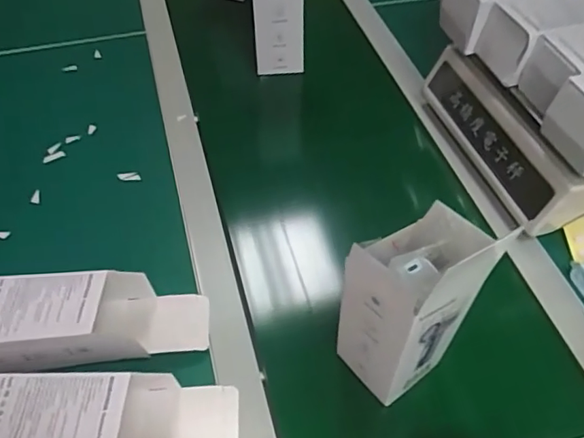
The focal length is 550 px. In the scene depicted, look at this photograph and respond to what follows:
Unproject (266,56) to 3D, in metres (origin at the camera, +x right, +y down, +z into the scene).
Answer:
(-0.039, -0.244, 0.822)

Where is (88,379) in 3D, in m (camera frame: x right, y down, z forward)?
(-0.168, 0.133, 0.459)

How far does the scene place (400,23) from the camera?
100.7 centimetres

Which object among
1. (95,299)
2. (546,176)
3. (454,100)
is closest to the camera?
(95,299)

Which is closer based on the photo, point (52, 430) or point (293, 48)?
point (52, 430)

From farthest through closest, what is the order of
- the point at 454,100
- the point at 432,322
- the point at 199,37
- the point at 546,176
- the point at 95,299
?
1. the point at 199,37
2. the point at 454,100
3. the point at 546,176
4. the point at 95,299
5. the point at 432,322

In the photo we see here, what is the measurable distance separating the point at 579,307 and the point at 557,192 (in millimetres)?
126

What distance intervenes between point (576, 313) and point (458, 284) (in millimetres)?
275

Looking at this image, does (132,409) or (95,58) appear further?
(95,58)

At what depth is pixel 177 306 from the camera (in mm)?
585

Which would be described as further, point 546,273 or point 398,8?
point 398,8

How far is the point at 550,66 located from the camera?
0.584 metres

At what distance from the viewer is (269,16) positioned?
780 mm

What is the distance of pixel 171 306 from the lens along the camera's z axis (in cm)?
58.6

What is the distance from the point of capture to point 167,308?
23.04 inches

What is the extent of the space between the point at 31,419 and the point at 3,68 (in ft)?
2.061

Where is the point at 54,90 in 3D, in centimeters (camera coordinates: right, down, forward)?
(-35.4, -19.2, 82.0)

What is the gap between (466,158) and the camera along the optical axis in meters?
0.818

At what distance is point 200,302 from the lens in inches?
22.97

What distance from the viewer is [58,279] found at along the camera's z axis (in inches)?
20.42

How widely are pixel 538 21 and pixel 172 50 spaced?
68.7cm

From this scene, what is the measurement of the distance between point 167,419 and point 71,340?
4.43 inches
